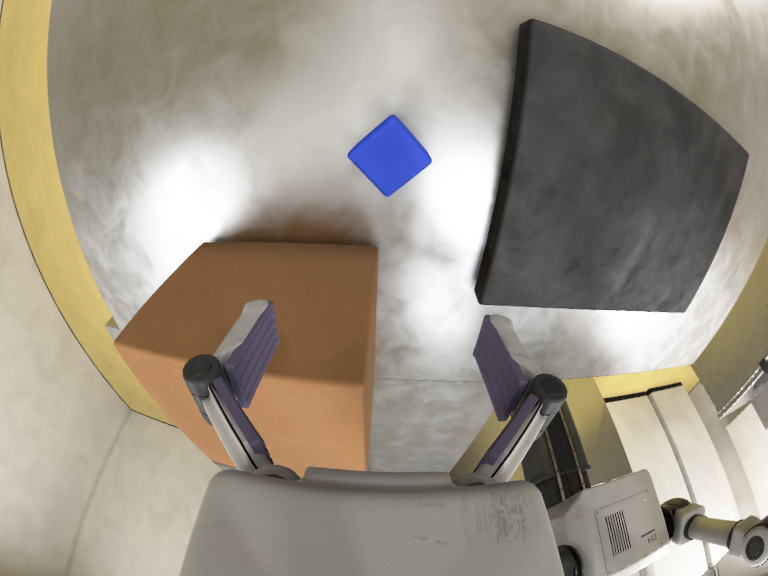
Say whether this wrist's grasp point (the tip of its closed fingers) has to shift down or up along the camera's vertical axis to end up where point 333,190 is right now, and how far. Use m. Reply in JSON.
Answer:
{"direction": "up", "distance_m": 0.116}

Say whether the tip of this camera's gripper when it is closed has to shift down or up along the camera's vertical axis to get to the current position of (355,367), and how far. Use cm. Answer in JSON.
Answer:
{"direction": "down", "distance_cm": 3.1}

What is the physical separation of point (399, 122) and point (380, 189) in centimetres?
5.7

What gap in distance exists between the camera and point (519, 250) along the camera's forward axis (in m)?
0.28

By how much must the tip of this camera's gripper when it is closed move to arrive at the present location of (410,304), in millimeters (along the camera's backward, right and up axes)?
(-225, 35, -1)

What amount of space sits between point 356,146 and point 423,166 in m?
0.06

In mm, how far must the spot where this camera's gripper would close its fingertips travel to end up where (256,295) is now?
145

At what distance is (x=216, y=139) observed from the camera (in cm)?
24.4

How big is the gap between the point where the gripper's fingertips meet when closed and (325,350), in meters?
0.07

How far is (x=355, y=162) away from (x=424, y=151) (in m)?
0.06

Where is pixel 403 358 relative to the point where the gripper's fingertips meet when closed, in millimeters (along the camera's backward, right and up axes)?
(-285, 31, -84)

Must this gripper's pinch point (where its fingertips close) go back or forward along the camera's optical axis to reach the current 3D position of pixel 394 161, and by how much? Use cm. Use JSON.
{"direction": "forward", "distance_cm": 7.9}

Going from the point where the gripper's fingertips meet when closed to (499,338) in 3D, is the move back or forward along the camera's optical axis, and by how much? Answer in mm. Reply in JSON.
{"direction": "back", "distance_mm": 21}

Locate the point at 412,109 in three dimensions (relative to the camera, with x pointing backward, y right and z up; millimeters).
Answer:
(-230, 26, 160)

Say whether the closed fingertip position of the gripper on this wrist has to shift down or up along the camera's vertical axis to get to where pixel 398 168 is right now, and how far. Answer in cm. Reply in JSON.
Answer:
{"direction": "up", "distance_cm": 11.3}

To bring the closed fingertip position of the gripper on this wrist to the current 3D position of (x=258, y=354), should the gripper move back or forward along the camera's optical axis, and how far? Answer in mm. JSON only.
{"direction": "back", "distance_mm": 25}

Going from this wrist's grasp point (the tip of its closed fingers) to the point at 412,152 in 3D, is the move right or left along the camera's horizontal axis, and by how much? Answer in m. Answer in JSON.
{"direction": "right", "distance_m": 0.025}

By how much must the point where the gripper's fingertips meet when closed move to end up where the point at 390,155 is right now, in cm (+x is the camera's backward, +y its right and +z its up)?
(-7.6, 0.8, 12.1)

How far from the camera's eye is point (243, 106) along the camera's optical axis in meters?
0.23

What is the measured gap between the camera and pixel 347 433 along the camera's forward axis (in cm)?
20.8
